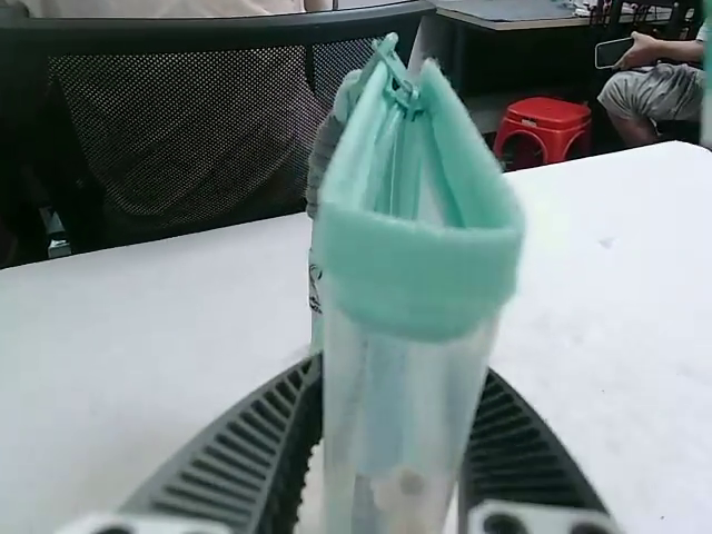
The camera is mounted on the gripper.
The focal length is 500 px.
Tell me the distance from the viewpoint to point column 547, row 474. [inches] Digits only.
3.4

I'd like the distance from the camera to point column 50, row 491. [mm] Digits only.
236

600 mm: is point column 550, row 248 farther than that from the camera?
No.

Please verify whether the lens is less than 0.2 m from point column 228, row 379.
No.

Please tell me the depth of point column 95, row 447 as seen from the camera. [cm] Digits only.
25.3

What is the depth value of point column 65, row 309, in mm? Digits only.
319

